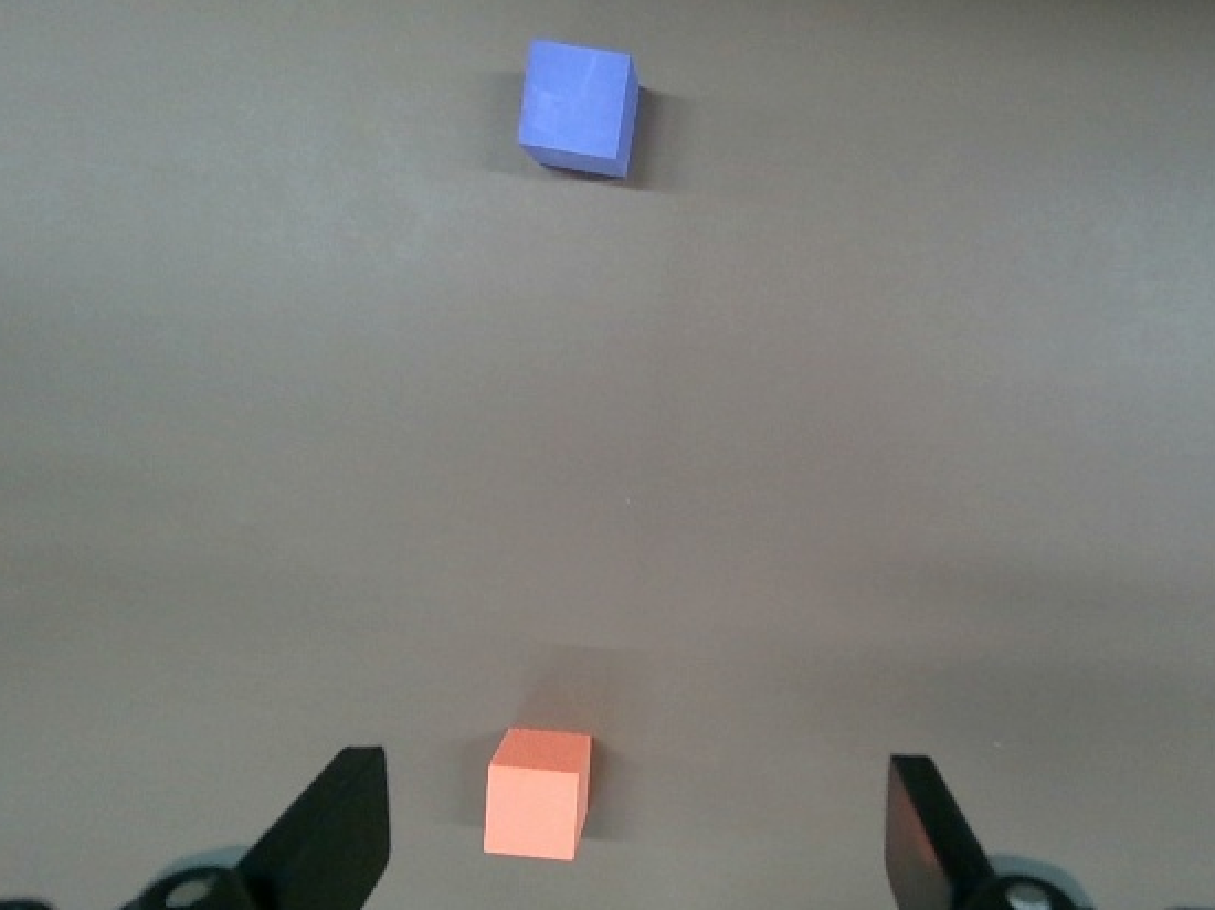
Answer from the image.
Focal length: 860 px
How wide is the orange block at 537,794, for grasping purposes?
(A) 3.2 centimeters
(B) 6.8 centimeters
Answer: B
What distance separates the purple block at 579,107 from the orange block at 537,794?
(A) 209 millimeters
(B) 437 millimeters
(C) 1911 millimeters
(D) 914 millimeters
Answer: B
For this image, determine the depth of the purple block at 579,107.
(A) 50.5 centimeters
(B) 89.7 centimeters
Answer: A
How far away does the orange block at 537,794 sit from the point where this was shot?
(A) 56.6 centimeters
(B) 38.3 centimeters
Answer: A
